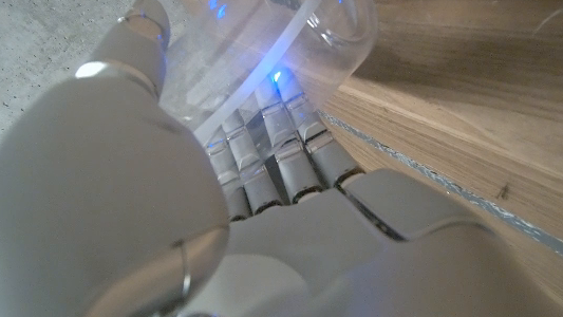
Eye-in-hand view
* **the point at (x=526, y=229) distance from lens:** 19.8 cm
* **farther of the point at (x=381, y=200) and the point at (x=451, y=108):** the point at (x=451, y=108)
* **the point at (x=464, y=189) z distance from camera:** 22.5 cm
